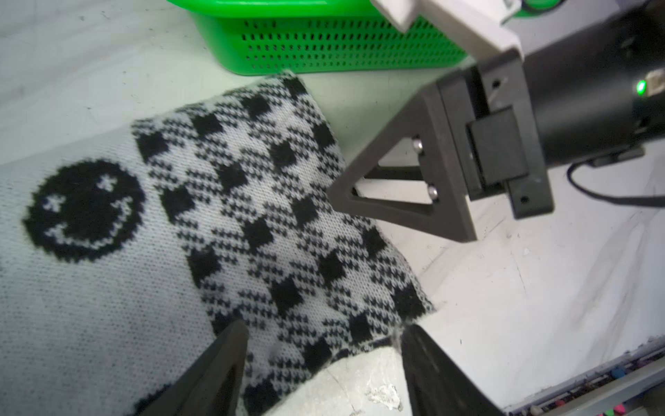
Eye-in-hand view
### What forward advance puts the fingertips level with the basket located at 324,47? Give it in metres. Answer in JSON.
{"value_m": 0.199}

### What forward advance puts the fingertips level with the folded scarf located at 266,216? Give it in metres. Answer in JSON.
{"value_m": 0.087}

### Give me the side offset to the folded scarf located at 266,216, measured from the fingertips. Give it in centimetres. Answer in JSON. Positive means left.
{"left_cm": 4.6}

